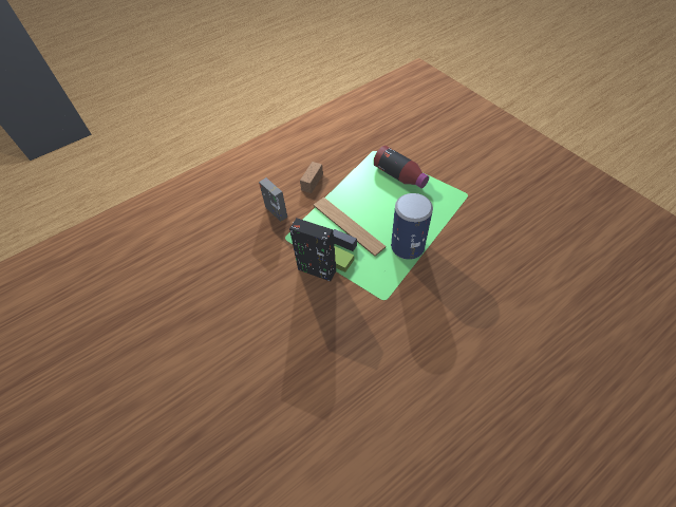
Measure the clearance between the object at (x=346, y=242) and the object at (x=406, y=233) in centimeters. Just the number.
6.7
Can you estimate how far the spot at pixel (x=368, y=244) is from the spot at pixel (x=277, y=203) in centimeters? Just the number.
19.8
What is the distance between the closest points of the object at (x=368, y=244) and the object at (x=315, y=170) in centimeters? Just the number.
3.1
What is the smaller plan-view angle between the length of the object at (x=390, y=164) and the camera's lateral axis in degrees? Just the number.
44
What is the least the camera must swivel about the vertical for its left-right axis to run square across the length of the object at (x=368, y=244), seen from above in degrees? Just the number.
40
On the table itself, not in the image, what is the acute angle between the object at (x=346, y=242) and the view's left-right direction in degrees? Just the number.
30
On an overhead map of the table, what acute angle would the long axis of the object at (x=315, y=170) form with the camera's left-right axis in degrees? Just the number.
67
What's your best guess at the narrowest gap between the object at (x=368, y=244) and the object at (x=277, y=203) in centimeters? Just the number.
6.1
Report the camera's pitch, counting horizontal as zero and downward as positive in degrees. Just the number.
55
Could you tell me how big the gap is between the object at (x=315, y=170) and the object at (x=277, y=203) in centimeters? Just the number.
6.9
